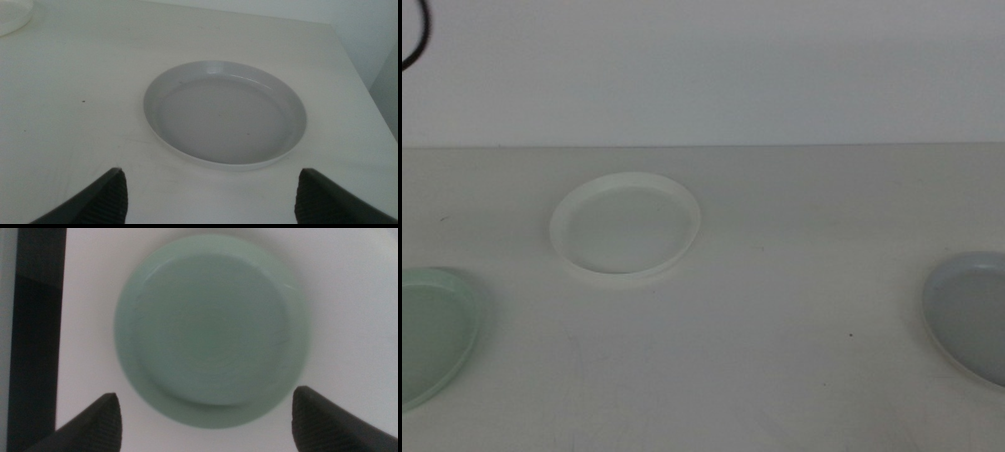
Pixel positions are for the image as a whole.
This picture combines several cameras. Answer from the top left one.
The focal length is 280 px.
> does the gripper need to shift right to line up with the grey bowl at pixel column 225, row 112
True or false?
true
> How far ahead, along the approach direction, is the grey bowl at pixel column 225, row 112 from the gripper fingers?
211 mm
